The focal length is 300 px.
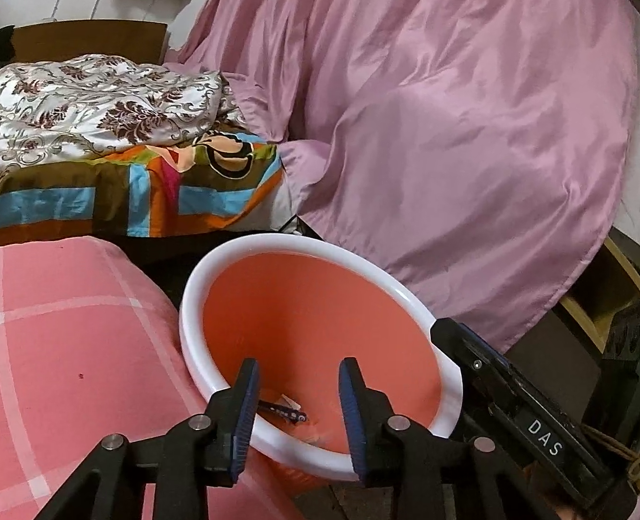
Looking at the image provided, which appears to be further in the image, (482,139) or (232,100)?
(232,100)

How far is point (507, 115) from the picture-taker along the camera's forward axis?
413mm

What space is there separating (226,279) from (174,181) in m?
0.36

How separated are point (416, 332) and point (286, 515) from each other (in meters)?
0.26

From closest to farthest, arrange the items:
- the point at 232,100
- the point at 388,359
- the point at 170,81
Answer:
the point at 388,359 → the point at 232,100 → the point at 170,81

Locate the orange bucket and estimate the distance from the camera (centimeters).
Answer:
(319,313), 38.9 centimeters

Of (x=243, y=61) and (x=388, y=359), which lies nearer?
(x=388, y=359)

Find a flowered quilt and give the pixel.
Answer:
(69, 106)

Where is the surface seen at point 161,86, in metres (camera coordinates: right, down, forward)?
(-0.674, -0.797, 1.006)

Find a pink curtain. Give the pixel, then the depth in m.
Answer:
(463, 135), 0.442 m

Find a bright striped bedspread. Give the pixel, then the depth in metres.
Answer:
[112,198], 0.440 metres

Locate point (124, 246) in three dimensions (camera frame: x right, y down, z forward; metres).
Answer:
(-0.390, -0.038, 0.498)

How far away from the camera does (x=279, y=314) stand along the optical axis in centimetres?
37.7

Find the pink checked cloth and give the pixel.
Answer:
[30, 342]

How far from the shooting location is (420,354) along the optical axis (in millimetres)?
319

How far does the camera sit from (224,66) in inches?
46.61

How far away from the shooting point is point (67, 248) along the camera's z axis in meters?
0.18

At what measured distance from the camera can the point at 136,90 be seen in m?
0.79

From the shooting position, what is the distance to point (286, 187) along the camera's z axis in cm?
69.5

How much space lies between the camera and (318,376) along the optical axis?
0.42 m

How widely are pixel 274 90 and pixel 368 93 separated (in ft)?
1.86

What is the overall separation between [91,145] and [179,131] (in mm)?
275
